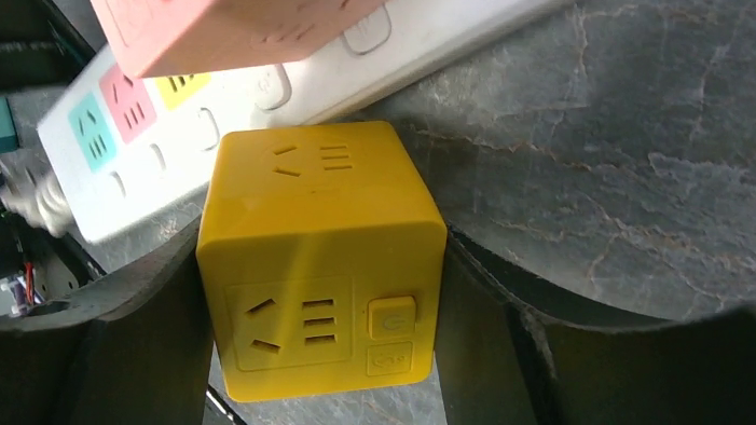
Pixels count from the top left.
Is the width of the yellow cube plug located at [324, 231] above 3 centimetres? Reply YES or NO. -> YES.
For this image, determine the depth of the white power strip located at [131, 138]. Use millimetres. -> 217 millimetres.
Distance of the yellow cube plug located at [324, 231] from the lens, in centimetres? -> 10.4 centimetres.
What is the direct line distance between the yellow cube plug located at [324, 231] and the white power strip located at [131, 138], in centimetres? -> 14.8 centimetres.
